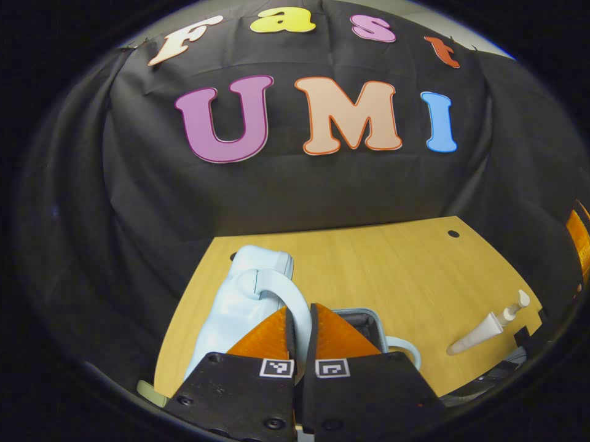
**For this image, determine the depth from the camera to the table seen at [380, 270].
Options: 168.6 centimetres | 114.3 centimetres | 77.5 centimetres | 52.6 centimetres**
52.6 centimetres

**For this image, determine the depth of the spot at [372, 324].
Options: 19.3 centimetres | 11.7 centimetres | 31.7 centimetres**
31.7 centimetres

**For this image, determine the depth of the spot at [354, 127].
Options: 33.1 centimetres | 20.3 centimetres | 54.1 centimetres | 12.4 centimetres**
54.1 centimetres

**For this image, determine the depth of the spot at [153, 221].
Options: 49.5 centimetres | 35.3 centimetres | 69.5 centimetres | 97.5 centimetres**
69.5 centimetres

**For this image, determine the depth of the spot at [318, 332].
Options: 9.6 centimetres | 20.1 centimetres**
9.6 centimetres

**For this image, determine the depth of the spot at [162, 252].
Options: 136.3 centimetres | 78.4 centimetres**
78.4 centimetres

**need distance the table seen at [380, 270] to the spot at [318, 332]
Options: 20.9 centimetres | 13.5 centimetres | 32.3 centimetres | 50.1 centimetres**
50.1 centimetres

